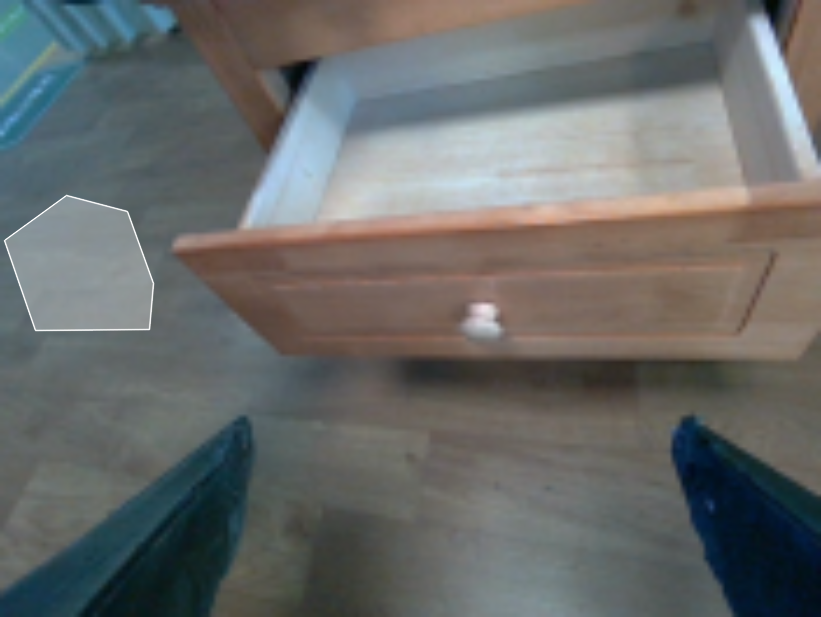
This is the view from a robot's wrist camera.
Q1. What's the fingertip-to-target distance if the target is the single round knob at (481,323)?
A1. The single round knob at (481,323) lies roughly 20.8 cm from the fingertips.

